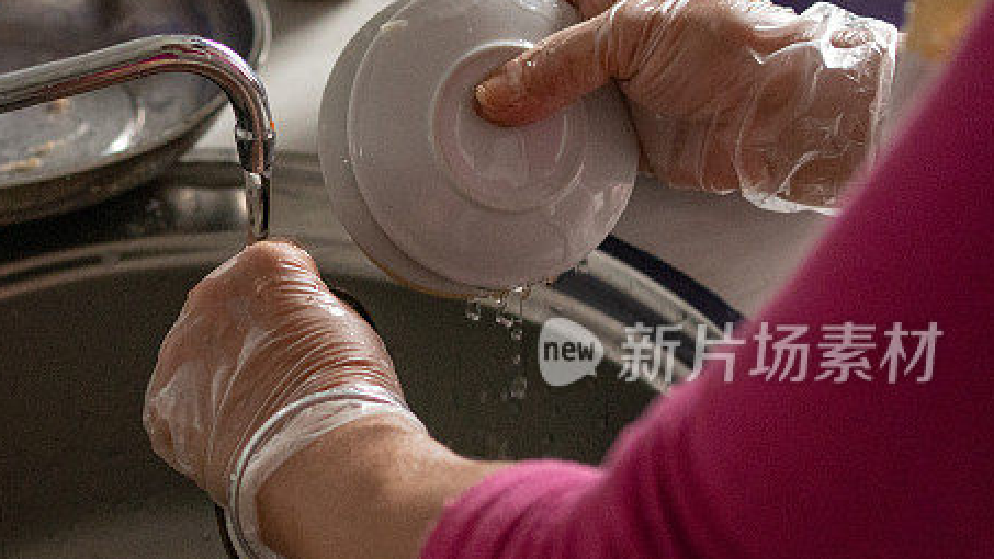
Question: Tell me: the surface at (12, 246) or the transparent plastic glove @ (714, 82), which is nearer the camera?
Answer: the transparent plastic glove @ (714, 82)

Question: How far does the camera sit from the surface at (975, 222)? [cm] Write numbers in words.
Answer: fifty-eight centimetres

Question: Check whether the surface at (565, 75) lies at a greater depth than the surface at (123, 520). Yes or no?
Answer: no

